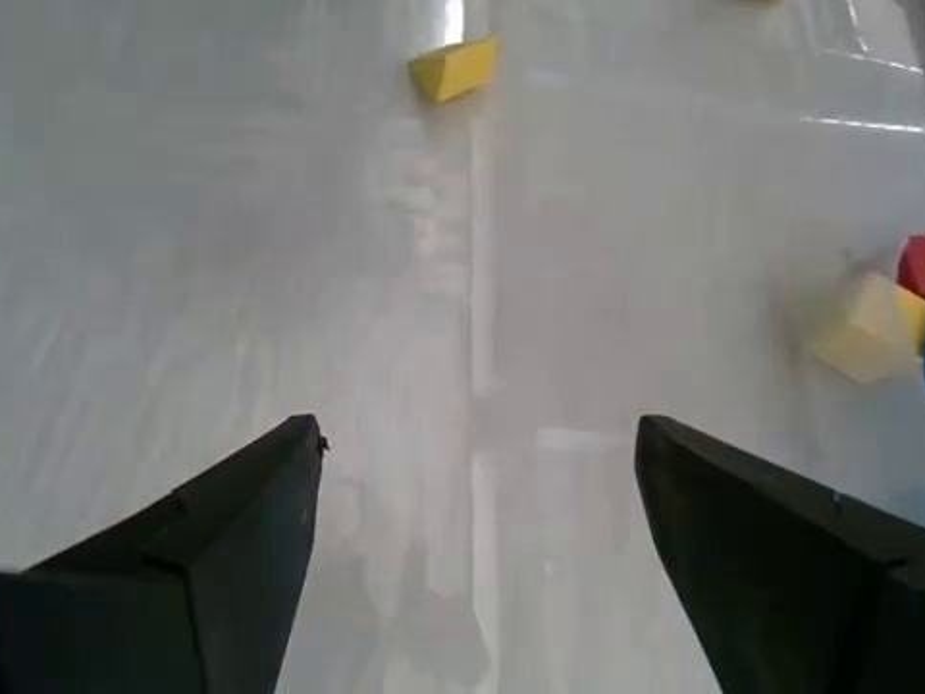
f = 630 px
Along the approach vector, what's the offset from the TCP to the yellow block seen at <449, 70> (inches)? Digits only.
8.7
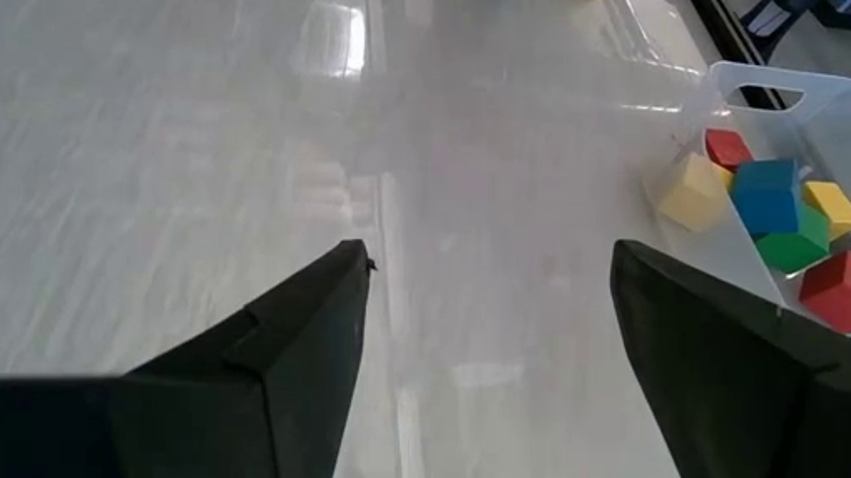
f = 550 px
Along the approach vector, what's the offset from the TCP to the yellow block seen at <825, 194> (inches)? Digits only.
8.6
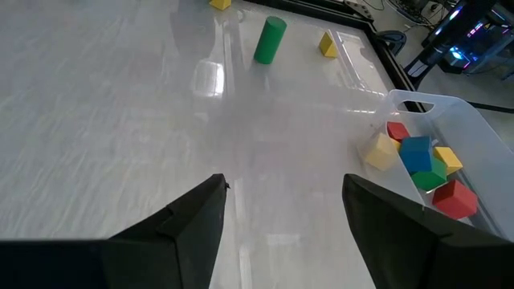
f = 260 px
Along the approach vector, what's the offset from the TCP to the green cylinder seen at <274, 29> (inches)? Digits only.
11.8
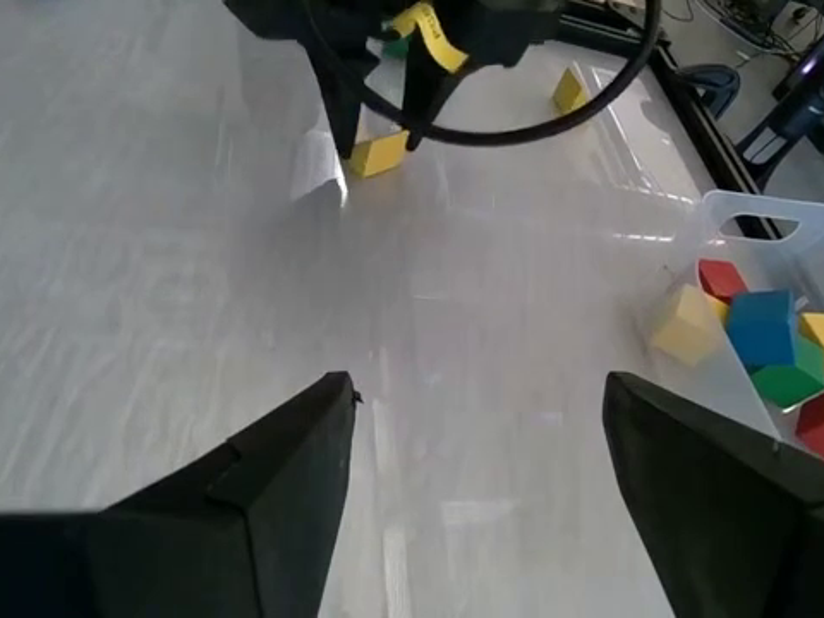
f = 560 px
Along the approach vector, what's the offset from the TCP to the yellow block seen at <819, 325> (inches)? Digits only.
8.6
